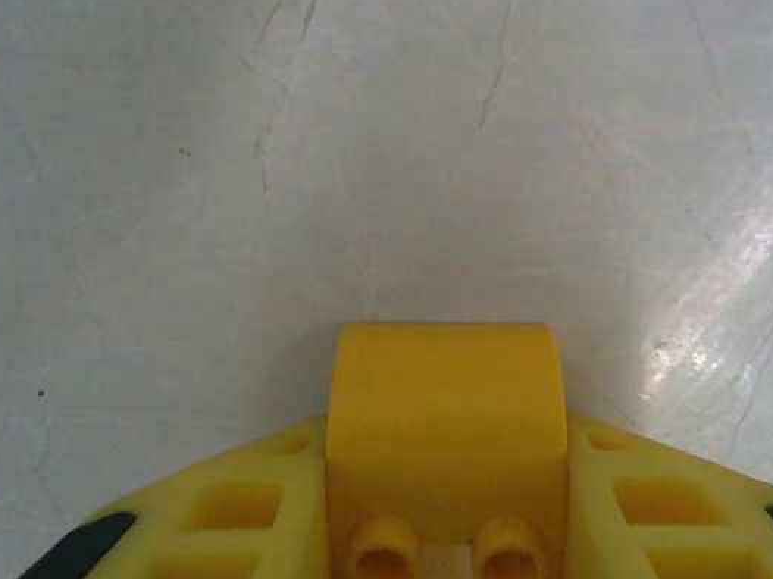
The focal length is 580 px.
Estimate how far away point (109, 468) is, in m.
0.098
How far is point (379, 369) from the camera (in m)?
0.080
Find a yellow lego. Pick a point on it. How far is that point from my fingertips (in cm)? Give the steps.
Where the fingertips would meet: pixel (446, 449), depth ≈ 9.3 cm
Yellow lego: pixel (447, 443), depth ≈ 7.5 cm
Ahead = object depth − fingertip depth = 7.5 − 9.3 = -1.8 cm
Right of the fingertips ≈ 0.0 cm
Down from the fingertips ≈ -0.8 cm
Straight-line distance = √(ahead² + right² + down²) = √((-1.8)² + 0.0² + (-0.8)²) = 2.0 cm
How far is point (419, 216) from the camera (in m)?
0.085
